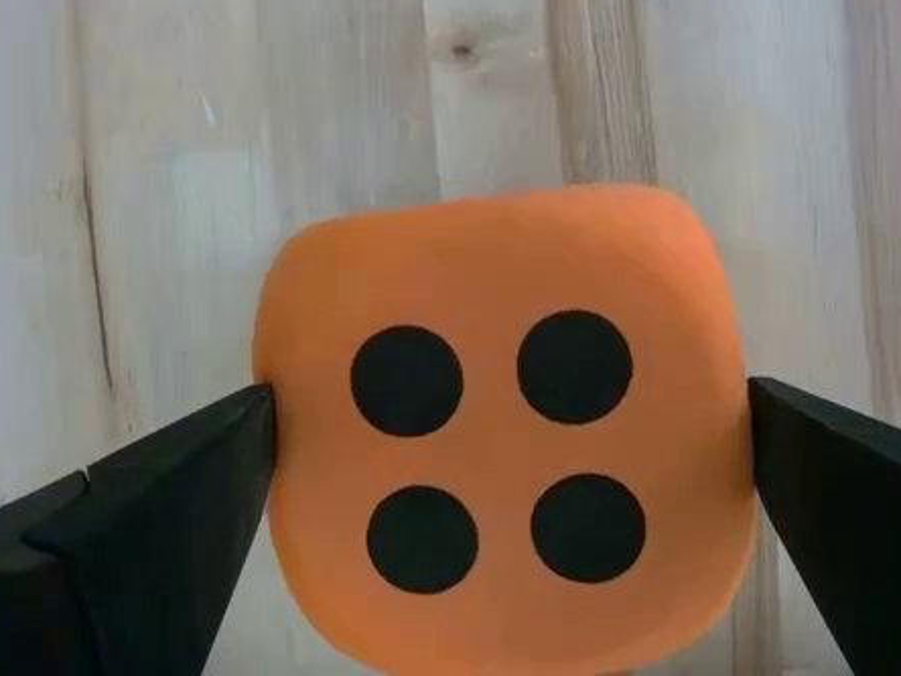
The TCP must translate sideways to align with the orange-red die at (506, 484), by 4 millimeters to the left.
